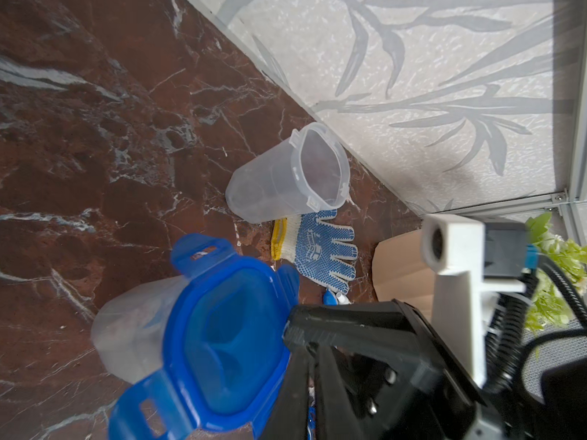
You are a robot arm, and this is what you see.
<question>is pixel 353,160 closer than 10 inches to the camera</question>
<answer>no</answer>
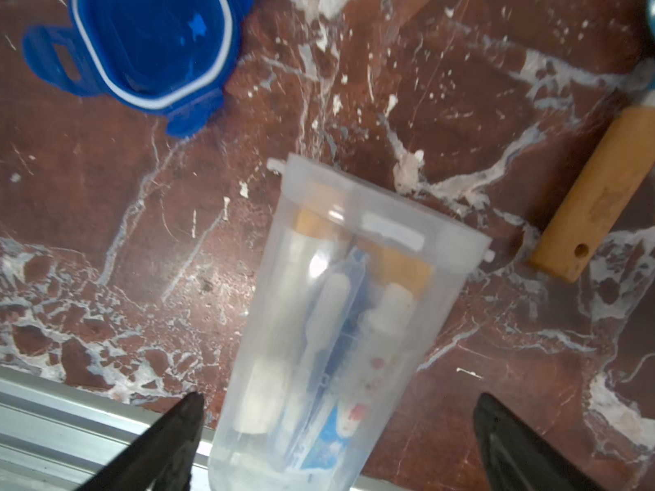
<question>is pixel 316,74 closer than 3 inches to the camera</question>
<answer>no</answer>
